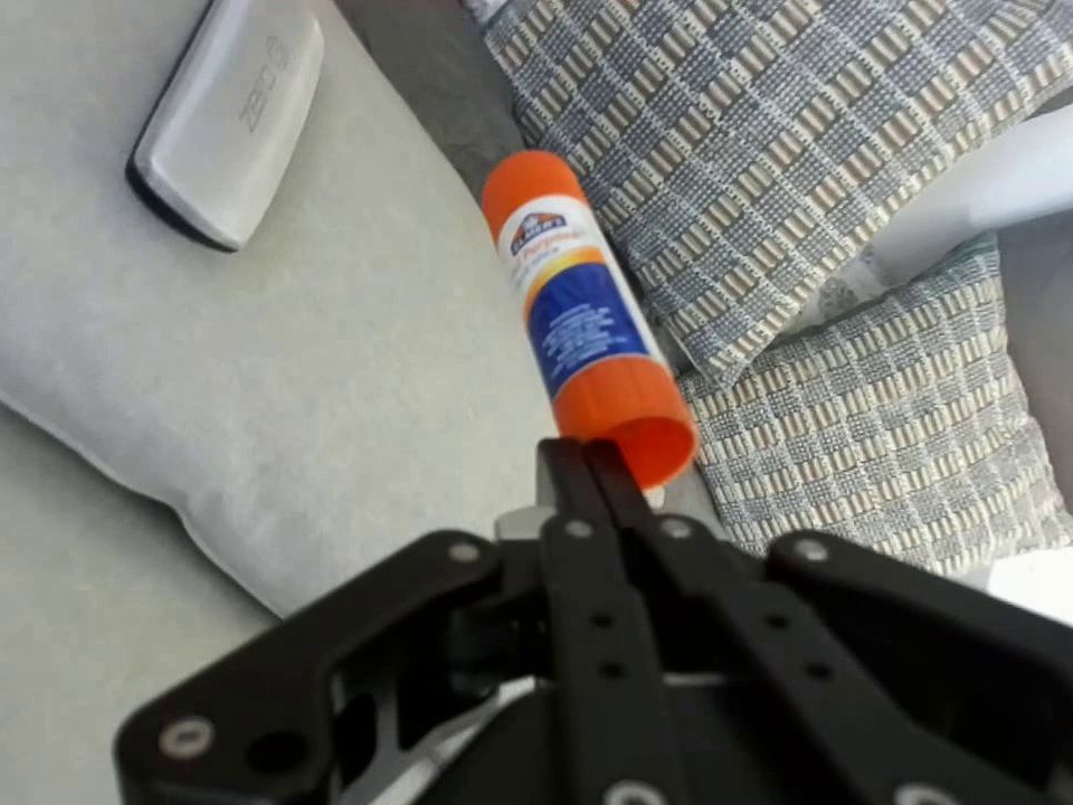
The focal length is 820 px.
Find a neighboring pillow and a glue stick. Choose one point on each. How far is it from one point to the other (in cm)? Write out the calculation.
Neighboring pillow: at (871, 437), depth: about 107.7 cm
Glue stick: at (613, 392), depth: about 16.7 cm
Gap in the image plane: about 54.0 cm
Depth gap = 107.7 - 16.7 = 91.0 cm
Distance = sqrt(gap in the image plane^2 + depth gap^2) = sqrt(54.0^2 + 91.0^2) = 105.8 cm
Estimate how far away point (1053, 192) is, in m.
1.047
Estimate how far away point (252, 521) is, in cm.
45.0
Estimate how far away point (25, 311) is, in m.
0.348
